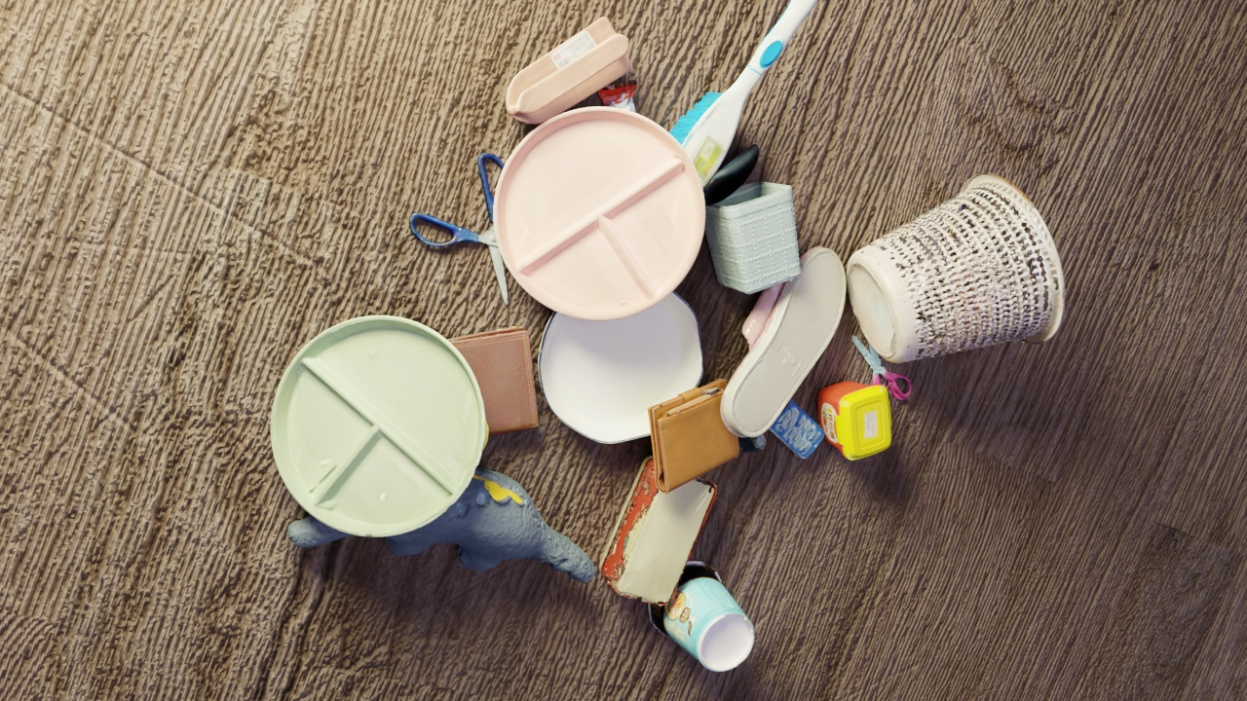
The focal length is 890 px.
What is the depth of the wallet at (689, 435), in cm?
107.0
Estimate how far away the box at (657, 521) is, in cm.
110.7
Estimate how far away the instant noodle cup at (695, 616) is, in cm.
113.1
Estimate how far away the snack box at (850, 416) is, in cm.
117.6
